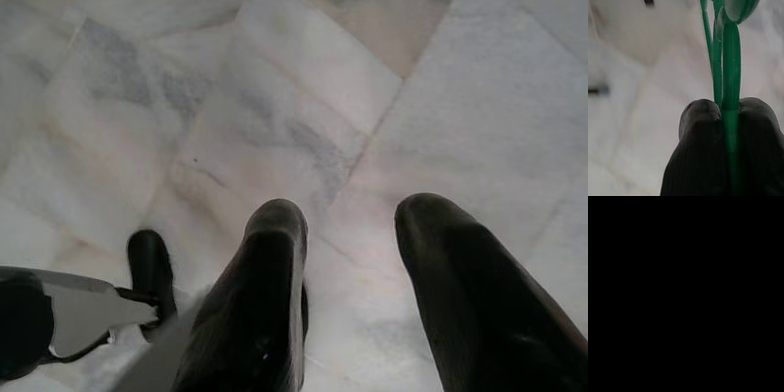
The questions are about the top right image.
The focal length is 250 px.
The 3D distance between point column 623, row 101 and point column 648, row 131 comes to 10.5 centimetres.
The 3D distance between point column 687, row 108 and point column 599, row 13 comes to 69.2 centimetres.
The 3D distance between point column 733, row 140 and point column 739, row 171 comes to 0.9 centimetres.
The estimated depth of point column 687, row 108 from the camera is 8.9 centimetres.
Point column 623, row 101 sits 67.9 centimetres from the camera.
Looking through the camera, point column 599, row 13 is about 69.6 centimetres away.
